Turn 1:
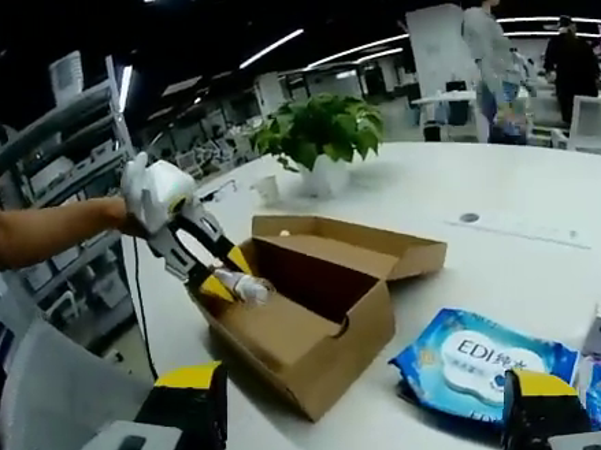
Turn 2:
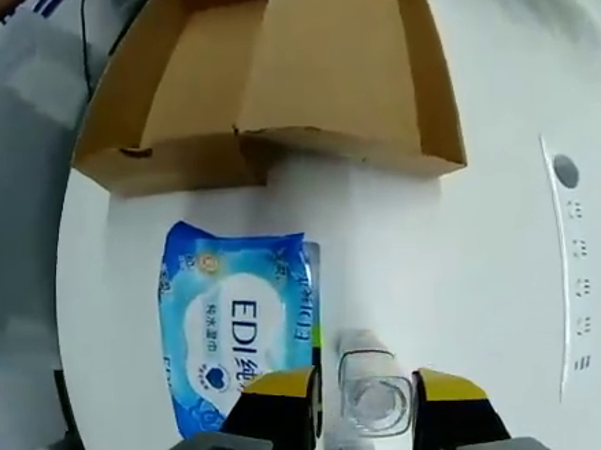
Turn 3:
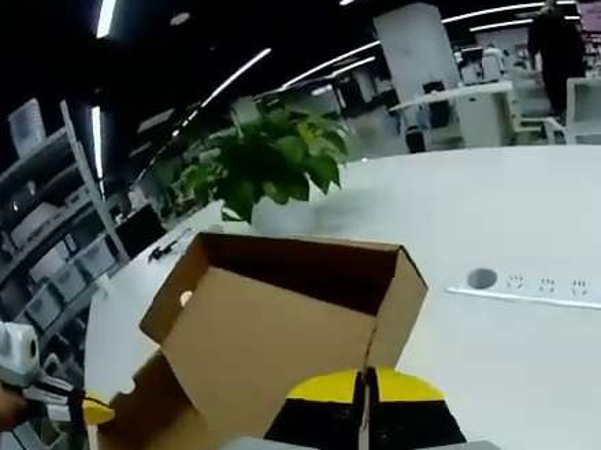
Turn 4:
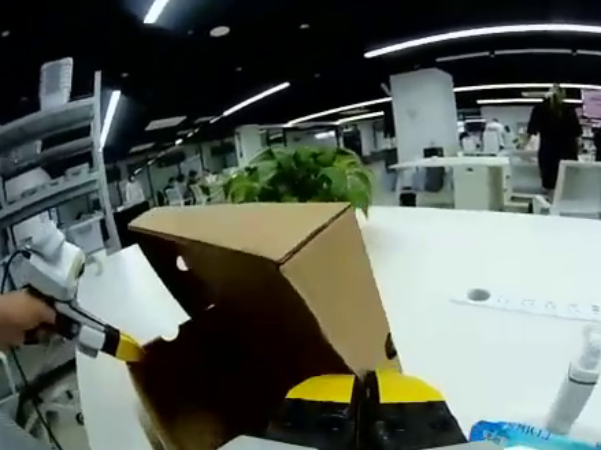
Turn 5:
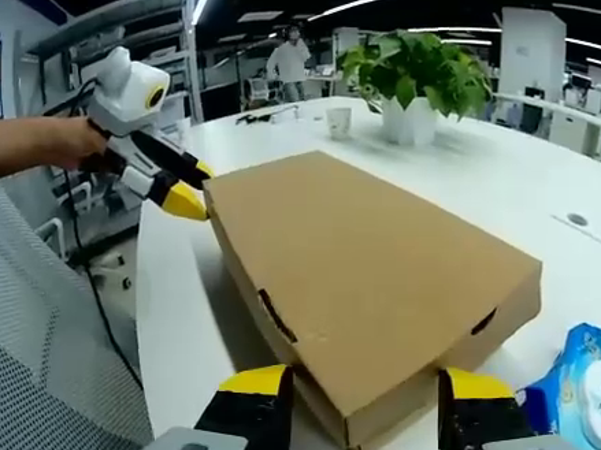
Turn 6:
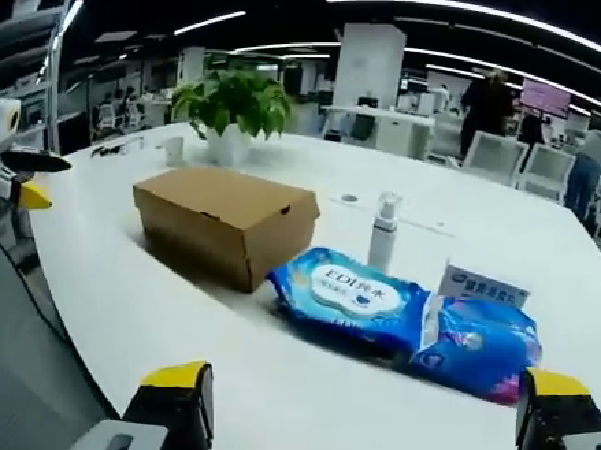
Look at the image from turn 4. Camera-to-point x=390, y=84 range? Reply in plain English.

Its depth is about 5209 millimetres.

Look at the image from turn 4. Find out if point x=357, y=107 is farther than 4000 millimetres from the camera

yep

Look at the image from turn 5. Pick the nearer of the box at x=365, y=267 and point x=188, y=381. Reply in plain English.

The box at x=365, y=267 is the nearer one.

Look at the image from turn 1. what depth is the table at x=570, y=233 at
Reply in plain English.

About 338 millimetres.

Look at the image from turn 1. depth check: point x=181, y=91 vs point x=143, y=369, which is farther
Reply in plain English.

Point x=181, y=91, by depth.

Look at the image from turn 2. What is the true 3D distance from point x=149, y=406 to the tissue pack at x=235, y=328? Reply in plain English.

Around 152 millimetres.

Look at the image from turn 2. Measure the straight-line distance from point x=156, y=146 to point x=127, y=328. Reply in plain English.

The distance is about 177 millimetres.

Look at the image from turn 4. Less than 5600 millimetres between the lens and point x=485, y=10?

yep

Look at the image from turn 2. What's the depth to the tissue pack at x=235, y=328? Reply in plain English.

Somewhere near 186 millimetres.

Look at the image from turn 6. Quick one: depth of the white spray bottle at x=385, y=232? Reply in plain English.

356 millimetres or so.

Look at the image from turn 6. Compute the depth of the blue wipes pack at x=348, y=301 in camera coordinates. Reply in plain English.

Close to 299 millimetres.

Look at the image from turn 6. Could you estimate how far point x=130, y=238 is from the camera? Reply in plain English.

474 millimetres from the camera.

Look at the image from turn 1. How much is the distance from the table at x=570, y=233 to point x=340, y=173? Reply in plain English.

Straight line: 632 millimetres.

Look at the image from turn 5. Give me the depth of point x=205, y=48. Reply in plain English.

Estimated at 5297 millimetres.

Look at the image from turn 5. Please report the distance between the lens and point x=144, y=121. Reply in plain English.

It's about 268 millimetres away.

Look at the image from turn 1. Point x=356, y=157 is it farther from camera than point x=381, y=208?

yep

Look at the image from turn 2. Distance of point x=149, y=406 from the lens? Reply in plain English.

Depth: 214 millimetres.

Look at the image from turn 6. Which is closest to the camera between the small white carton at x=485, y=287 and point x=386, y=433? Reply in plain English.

Point x=386, y=433 is in front.

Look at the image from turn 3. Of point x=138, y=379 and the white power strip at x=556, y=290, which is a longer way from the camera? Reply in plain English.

Point x=138, y=379 is further away.

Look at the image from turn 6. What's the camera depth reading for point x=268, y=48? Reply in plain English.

Estimated at 5377 millimetres.

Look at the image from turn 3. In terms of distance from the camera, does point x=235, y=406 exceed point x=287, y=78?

nope

